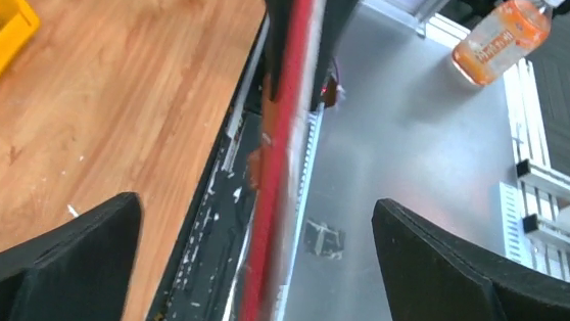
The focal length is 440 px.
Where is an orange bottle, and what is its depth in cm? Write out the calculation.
Pixel: (509, 35)
Edge pixels: (493, 10), (530, 52)
Size in pixels = sqrt((530 - 493)^2 + (52 - 10)^2) = 56 px
Actual size: about 9.6 cm
Depth = focal length * actual size / size in pixels = 440 * 9.6 / 56 = 75.4 cm
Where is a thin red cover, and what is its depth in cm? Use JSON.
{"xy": [259, 295], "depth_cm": 10.2}
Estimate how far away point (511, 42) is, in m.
0.75
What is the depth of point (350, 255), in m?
0.57
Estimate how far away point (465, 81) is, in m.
0.85
